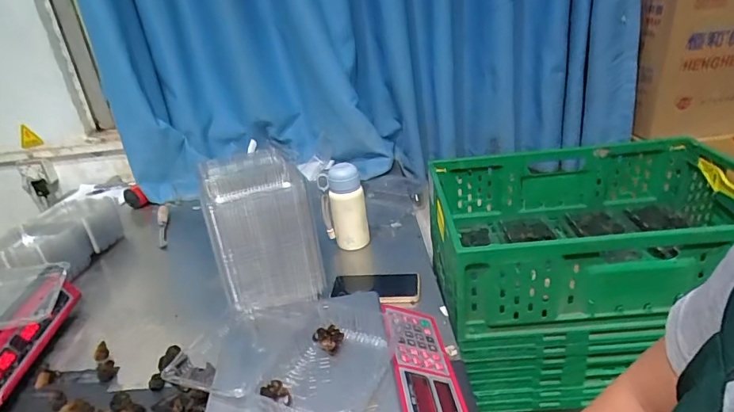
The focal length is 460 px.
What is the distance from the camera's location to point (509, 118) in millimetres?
1405

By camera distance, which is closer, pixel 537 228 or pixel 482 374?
pixel 482 374

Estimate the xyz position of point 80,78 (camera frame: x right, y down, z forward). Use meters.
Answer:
(-1.035, -0.462, 1.652)

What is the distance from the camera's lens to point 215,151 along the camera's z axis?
157.0 cm

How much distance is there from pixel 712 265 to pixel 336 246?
695 millimetres

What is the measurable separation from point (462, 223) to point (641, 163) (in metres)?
0.439

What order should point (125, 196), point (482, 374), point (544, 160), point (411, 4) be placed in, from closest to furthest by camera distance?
point (482, 374)
point (544, 160)
point (411, 4)
point (125, 196)

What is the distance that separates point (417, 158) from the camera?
1.475 m

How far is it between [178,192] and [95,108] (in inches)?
22.45

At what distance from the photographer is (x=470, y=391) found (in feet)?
2.817

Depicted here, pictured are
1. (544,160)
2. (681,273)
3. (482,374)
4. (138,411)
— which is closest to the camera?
(138,411)

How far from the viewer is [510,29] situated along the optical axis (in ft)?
4.092

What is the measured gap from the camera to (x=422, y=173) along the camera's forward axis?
1469mm

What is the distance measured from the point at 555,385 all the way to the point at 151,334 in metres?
0.749

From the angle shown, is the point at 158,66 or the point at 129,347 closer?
the point at 129,347

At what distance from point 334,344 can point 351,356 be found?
0.088ft

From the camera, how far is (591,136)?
1.341m

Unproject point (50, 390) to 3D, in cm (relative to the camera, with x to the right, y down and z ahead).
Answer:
(-50.3, 29.3, 72.7)

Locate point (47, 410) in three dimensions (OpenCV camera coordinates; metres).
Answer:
(-0.483, 0.310, 0.692)

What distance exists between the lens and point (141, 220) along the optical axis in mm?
1424

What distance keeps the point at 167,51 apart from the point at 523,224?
50.65 inches

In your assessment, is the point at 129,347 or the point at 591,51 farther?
the point at 591,51

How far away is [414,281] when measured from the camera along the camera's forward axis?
33.96 inches
